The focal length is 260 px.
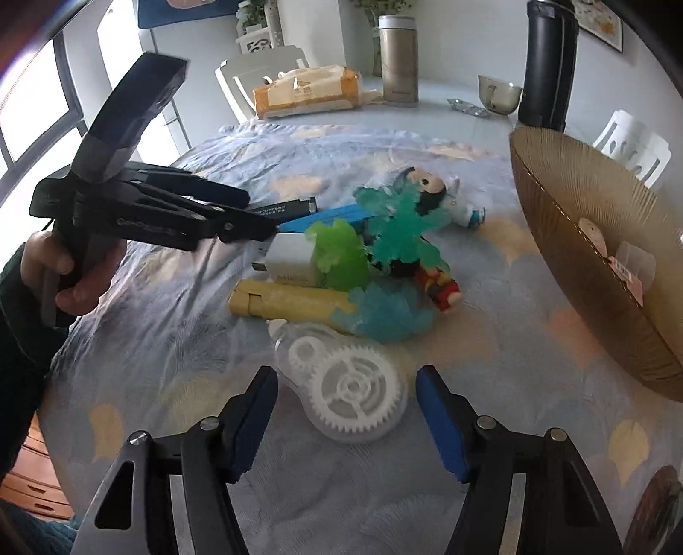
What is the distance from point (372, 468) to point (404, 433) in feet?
0.071

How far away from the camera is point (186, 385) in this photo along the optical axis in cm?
12.9

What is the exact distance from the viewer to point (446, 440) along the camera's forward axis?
77 mm

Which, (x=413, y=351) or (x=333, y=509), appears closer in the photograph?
(x=333, y=509)

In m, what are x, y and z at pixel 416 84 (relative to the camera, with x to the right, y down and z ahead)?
(0.135, -0.409, 0.351)

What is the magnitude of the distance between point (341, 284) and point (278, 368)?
0.181 feet

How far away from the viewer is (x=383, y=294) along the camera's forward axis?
126 millimetres

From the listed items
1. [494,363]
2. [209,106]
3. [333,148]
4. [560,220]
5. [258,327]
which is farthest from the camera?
[209,106]

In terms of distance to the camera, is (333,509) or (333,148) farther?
(333,148)

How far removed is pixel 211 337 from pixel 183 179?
0.442 ft

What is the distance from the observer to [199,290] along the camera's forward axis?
6.58 inches

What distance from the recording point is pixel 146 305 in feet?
0.548

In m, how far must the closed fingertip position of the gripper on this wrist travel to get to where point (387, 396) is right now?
0.028

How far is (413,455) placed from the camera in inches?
4.01

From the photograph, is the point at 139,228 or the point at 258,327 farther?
the point at 258,327

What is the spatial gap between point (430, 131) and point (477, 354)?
31.9cm

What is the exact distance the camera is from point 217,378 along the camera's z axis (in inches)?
5.15

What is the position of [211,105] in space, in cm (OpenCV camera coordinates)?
(-55.2, -82.2, 75.8)

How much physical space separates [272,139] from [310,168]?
0.427 feet

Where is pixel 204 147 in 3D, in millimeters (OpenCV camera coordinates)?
(-246, -275, 355)

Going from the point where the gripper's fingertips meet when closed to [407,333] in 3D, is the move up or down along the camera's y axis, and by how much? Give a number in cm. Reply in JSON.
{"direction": "up", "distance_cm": 2.2}

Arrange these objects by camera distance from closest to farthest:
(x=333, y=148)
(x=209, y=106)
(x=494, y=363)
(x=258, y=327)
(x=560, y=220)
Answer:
(x=560, y=220), (x=494, y=363), (x=258, y=327), (x=333, y=148), (x=209, y=106)

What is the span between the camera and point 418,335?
0.135 metres

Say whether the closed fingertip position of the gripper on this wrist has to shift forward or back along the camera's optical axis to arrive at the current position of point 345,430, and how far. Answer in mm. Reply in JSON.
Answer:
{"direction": "back", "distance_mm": 26}

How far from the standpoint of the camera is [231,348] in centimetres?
14.1

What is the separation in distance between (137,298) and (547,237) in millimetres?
288

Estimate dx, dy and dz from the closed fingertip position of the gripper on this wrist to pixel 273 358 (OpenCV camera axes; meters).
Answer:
(-0.039, -0.007, 0.006)
